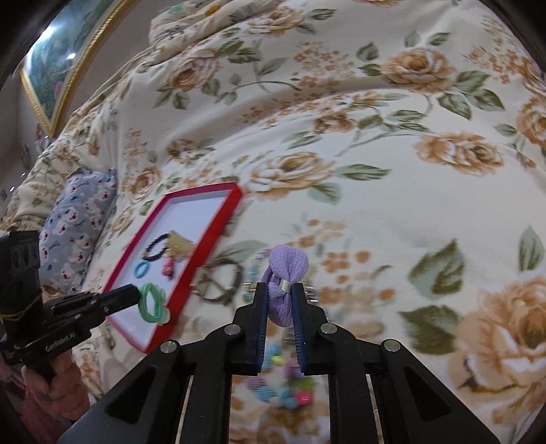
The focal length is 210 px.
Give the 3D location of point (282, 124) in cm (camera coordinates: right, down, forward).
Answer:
(1.2, -24.3, 42.3)

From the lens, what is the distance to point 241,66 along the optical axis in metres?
0.400

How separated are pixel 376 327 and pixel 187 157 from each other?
61.2cm

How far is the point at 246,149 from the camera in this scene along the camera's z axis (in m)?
0.431

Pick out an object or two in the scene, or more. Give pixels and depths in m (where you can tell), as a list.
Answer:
- floral blanket (375, 171): 0.242 m
- green hair tie (152, 302)
- purple hair tie (285, 273)

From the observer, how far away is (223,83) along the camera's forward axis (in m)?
0.432

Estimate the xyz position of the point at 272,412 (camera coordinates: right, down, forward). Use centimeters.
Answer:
(-0.4, 13.4, 11.6)

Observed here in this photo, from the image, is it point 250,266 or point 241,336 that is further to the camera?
point 250,266

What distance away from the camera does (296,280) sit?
0.124 m

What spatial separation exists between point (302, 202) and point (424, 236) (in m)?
0.149

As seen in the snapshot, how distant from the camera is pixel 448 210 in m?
0.164

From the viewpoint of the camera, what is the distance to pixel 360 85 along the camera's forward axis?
360mm

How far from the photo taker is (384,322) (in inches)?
5.33

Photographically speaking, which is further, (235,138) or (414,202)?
(235,138)

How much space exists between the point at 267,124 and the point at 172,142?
304mm

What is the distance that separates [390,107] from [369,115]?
0.183 feet

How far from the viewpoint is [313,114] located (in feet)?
1.308
